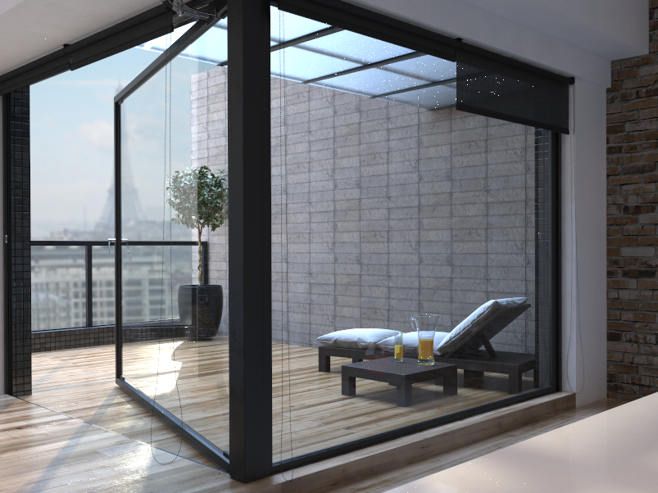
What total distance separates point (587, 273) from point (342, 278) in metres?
2.20

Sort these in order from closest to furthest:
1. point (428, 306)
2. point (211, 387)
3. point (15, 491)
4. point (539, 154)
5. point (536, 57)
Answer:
point (15, 491), point (211, 387), point (428, 306), point (536, 57), point (539, 154)

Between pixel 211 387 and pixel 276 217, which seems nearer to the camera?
pixel 276 217

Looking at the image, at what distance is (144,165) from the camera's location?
14.7ft

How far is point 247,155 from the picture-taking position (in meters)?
2.94

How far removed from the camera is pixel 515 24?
4133mm

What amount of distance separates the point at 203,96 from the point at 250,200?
2.54 feet

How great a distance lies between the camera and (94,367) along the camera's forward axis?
6.05m

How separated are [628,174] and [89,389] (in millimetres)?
4003

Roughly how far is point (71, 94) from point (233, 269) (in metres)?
41.6

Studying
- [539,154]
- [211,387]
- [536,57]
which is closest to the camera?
[211,387]

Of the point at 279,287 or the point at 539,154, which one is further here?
the point at 539,154

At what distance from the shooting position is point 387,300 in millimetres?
3607

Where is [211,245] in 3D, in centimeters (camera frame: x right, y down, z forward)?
(-55, -1, 337)

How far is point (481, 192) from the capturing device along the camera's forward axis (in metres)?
4.19

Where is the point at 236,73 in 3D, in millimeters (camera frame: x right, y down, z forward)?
(-376, -704, 2960)

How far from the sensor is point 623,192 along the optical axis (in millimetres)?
4941

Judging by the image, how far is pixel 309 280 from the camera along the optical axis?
10.6ft

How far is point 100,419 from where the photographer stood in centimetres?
419

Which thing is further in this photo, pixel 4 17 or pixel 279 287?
pixel 4 17

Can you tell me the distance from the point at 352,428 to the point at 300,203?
1101 millimetres

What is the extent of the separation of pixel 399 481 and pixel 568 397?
1852 millimetres

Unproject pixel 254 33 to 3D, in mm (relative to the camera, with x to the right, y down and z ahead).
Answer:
(-304, -866, 2970)
